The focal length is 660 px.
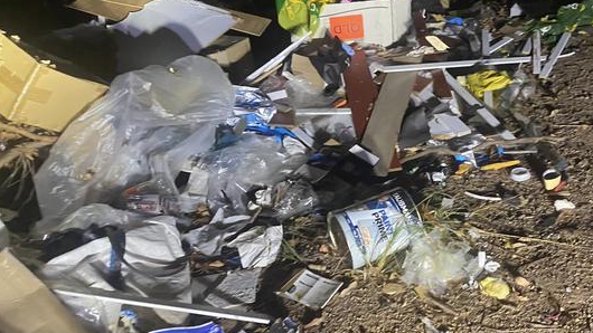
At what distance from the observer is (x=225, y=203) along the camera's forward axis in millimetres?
3147

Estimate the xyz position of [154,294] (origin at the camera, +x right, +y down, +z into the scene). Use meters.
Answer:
(-0.54, 0.49, 2.57)

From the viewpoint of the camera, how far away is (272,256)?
9.38 ft

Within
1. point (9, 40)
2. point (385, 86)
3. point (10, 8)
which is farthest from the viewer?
point (10, 8)

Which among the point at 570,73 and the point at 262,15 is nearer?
the point at 570,73

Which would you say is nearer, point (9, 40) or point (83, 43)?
point (9, 40)

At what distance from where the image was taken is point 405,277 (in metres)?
2.69

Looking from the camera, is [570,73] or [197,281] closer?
[197,281]

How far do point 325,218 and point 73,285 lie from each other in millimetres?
1134

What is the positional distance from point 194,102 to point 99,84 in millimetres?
453

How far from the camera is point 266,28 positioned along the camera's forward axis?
4.34 meters

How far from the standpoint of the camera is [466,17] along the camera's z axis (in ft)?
14.8

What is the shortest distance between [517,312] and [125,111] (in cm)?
192

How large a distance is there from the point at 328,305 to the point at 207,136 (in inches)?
41.0

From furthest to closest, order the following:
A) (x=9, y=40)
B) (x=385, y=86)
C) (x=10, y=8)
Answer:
(x=10, y=8) > (x=385, y=86) > (x=9, y=40)

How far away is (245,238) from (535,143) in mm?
1560

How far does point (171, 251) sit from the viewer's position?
2734 millimetres

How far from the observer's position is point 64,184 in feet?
9.76

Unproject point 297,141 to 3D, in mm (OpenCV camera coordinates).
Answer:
(3, -129, 3384)

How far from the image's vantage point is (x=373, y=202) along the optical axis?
109 inches

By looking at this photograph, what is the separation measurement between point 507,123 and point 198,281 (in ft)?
6.17

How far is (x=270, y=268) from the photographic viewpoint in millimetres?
2861

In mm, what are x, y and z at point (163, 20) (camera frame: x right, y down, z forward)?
(-780, -860, 3909)
